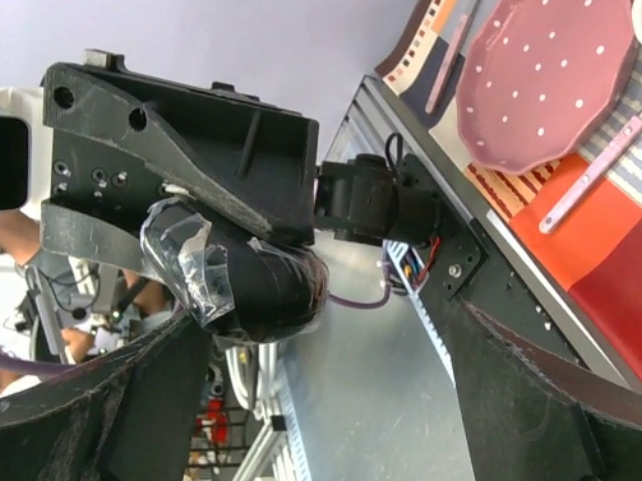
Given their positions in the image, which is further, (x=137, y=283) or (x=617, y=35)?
(x=137, y=283)

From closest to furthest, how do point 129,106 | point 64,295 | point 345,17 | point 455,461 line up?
point 129,106, point 455,461, point 345,17, point 64,295

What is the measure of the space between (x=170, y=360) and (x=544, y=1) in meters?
0.49

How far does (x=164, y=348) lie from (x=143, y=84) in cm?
11.8

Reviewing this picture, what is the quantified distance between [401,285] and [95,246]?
1.490 ft

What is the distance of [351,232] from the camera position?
0.49 metres

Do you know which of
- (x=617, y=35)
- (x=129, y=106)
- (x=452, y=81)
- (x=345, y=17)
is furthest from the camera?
(x=345, y=17)

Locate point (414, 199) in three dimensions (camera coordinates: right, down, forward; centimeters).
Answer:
(10.0, -4.4, 53.4)

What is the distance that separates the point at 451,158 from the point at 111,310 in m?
0.62

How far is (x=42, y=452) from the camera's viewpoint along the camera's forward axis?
6.2cm

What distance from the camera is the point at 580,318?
1.266ft

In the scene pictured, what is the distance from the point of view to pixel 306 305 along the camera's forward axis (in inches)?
4.91

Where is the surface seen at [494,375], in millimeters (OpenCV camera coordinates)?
(36, 28, 102)

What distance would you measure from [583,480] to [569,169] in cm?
40.1

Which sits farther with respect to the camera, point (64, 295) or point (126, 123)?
point (64, 295)

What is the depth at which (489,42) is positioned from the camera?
51.0cm

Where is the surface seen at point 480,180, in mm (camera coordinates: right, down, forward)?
(162, -61, 501)

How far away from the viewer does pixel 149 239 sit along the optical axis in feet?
0.47

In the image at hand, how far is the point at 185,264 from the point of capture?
12.5 centimetres

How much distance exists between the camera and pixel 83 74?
18.0 centimetres

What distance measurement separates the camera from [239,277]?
118mm

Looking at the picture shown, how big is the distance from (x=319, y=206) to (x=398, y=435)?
11.13 inches

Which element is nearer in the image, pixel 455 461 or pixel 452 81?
pixel 455 461
